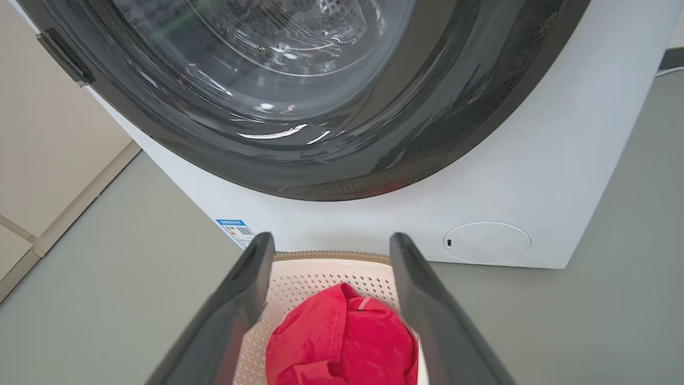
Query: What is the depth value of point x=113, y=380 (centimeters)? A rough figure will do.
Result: 53 cm.
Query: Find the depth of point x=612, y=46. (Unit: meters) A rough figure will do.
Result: 0.19 m.
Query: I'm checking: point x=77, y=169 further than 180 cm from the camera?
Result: No.
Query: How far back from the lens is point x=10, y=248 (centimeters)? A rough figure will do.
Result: 81 cm.
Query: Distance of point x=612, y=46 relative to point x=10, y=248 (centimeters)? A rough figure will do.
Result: 141 cm.
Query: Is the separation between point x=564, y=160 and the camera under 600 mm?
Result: Yes.
